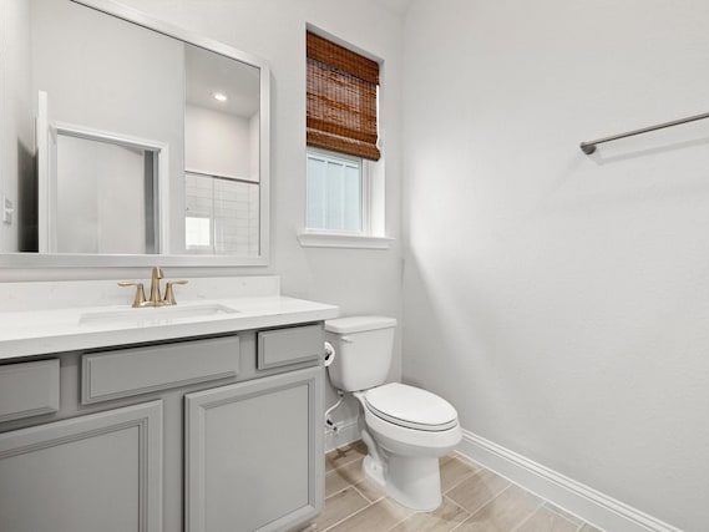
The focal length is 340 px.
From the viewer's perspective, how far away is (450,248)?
6.22 feet

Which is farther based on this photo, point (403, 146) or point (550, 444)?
point (403, 146)

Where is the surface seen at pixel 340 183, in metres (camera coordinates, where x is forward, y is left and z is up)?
(2.11, 0.08, 0.51)

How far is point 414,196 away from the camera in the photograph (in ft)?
6.88

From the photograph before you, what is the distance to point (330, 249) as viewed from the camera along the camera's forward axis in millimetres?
1847

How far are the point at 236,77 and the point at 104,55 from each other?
477 millimetres

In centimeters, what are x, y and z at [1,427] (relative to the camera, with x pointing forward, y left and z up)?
(75, 76, -35)

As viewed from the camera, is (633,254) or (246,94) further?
(246,94)

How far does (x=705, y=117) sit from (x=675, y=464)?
44.8 inches

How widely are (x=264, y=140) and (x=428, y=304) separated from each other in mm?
1247

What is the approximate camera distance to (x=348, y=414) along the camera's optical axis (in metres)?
1.92

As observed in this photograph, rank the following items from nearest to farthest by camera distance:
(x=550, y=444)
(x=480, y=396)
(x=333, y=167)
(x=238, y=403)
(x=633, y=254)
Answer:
(x=238, y=403) → (x=633, y=254) → (x=550, y=444) → (x=480, y=396) → (x=333, y=167)

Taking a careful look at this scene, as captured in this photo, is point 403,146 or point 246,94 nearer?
point 246,94

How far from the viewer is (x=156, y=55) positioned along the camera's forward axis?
136cm

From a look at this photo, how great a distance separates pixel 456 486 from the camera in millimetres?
1587

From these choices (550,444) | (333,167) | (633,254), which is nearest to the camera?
(633,254)

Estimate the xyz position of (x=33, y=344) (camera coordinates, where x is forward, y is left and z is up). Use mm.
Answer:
(746, 695, -170)

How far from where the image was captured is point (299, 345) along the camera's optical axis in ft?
3.85

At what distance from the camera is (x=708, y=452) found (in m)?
1.10

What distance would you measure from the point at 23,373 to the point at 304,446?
806 mm

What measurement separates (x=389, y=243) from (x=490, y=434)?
115cm

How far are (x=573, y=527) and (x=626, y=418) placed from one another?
48 cm

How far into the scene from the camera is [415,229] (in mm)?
2096
